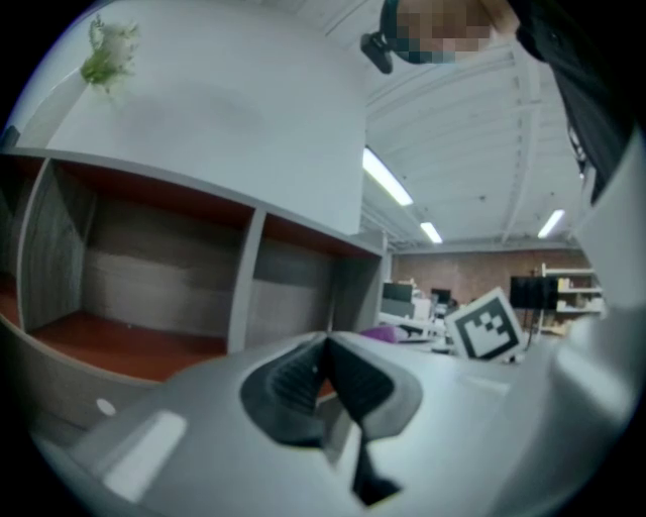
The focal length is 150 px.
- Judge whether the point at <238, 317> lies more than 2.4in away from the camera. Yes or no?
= Yes
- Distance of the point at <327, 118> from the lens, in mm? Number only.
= 418
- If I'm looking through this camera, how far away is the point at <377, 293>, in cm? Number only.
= 29.9
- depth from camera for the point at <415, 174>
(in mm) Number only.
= 1869
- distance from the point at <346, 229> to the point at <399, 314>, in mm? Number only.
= 2096
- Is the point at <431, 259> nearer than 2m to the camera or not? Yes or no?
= No
